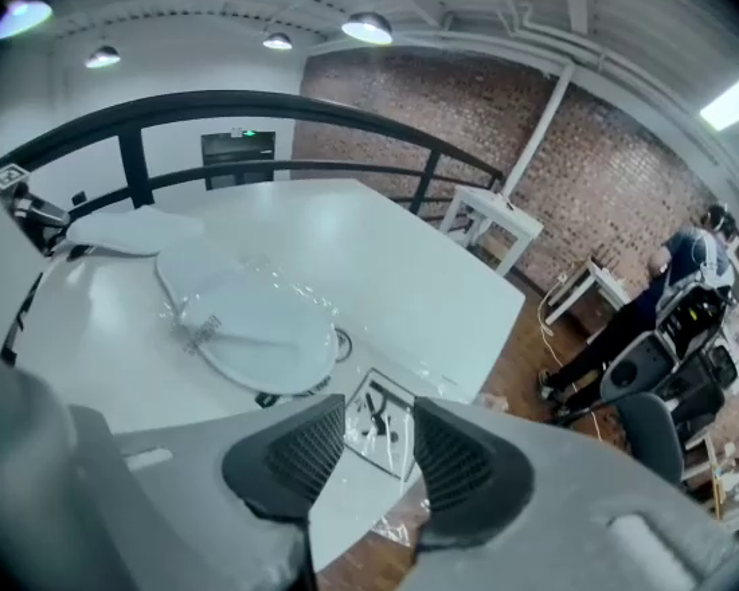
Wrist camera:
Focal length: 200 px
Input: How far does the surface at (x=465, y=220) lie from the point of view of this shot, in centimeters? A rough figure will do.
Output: Around 226 centimeters
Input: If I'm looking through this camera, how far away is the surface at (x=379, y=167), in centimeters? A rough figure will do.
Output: Around 91 centimeters
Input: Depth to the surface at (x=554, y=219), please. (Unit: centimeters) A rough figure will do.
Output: Around 168 centimeters
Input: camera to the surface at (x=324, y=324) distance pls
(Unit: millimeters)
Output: Around 214 millimeters
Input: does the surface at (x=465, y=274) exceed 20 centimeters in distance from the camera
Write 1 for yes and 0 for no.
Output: 1
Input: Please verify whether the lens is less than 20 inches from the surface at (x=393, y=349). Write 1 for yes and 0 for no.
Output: 1
